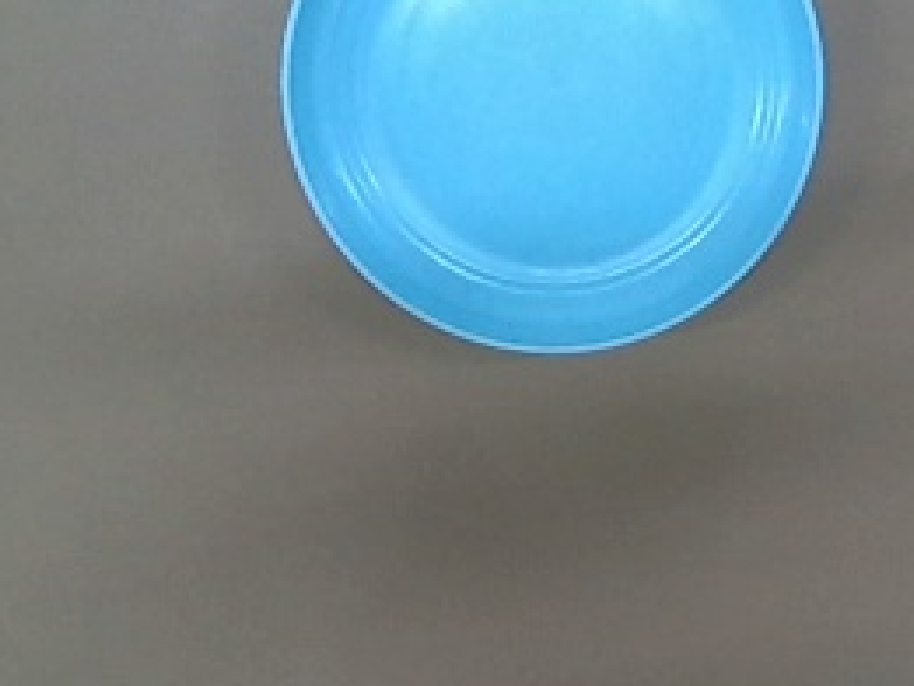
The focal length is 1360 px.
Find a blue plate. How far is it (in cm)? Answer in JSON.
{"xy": [558, 75], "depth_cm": 51.0}
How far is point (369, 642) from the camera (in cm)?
57.2
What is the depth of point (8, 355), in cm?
53.7
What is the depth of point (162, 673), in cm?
57.3
